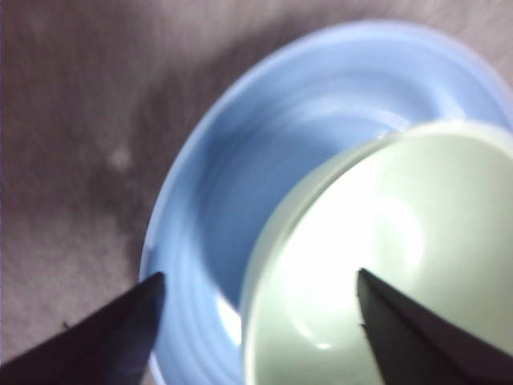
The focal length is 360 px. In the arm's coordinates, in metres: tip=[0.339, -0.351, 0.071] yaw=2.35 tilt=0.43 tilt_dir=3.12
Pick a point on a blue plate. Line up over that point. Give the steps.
Blue plate: pixel (349, 83)
Spot straight below the gripper: (252, 268)
Gap right in the picture ≈ 0.051 m
Gap up in the picture ≈ 0.076 m
Picture right, in the arm's axes = (cos(yaw), sin(yaw)) = (cos(2.35), sin(2.35)) = (-0.703, 0.711)
Picture up, in the arm's axes = (-sin(yaw), cos(yaw)) = (-0.711, -0.703)
Move = gap right * picture right + gap up * picture up = 0.051 * (-0.703, 0.711) + 0.076 * (-0.711, -0.703) = (-0.090, -0.017) m
New position = tip + move = (0.339, -0.351) + (-0.090, -0.017) = (0.249, -0.368) m
Distance to move = sqrt((-0.090)^2 + (-0.017)^2) = 0.092 m
Already lined up (within 0.02 m)? 0.092 >= 0.02, so no
